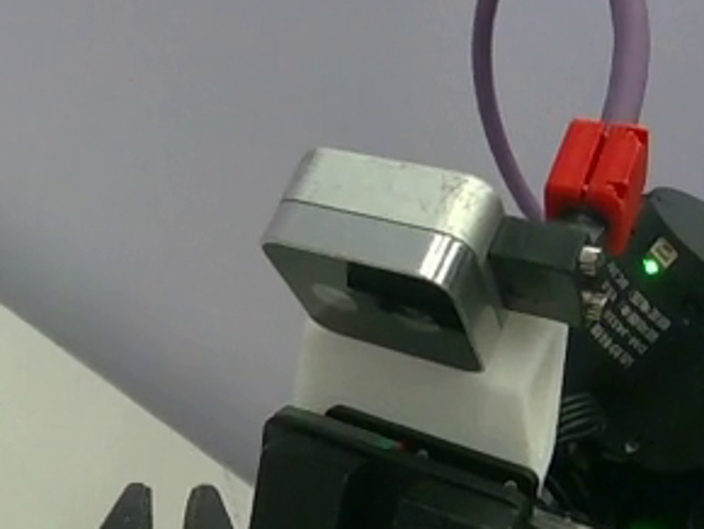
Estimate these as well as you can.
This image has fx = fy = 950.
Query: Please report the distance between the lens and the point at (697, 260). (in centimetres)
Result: 24.0 cm
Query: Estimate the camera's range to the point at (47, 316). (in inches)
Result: 31.2 in
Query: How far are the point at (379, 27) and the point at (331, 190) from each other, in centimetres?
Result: 49.9 cm
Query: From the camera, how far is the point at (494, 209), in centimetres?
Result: 17.9 cm
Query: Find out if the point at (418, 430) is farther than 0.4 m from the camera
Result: Nope
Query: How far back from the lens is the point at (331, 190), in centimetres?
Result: 18.6 cm
